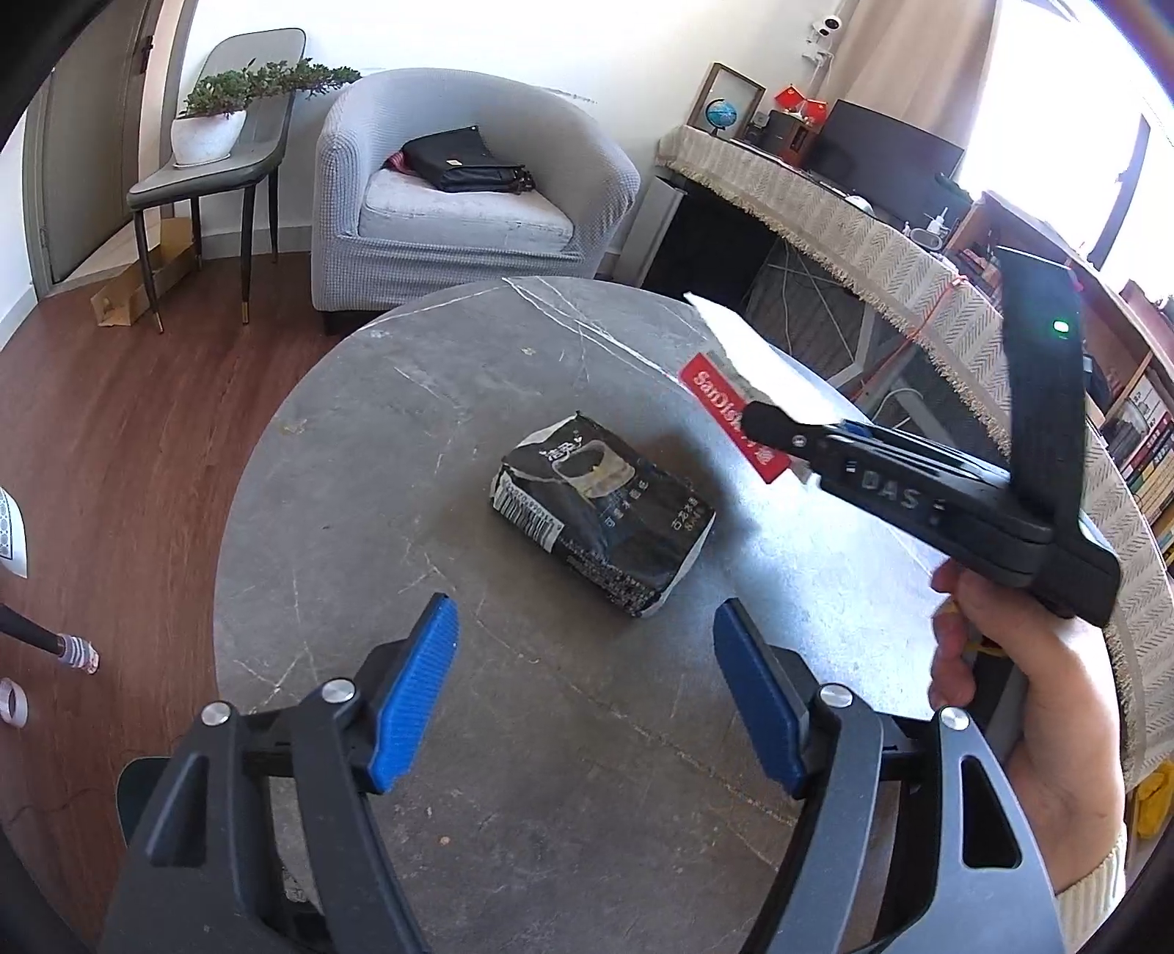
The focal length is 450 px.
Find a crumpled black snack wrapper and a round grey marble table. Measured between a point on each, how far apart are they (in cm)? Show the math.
Crumpled black snack wrapper: pixel (602, 511), depth ≈ 15.9 cm
Round grey marble table: pixel (367, 456), depth ≈ 16.7 cm
Gap in the image plane ≈ 9.6 cm
Depth gap = 16.7 - 15.9 = 0.8 cm
Distance = sqrt(gap in the image plane^2 + depth gap^2) = sqrt(9.6^2 + 0.8^2) = 9.6 cm
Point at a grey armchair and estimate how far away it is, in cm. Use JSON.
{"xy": [470, 199], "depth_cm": 84.8}
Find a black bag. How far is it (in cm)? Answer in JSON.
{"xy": [467, 162], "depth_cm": 88.6}
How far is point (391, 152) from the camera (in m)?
0.899
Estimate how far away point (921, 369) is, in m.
0.898
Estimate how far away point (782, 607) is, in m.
0.188
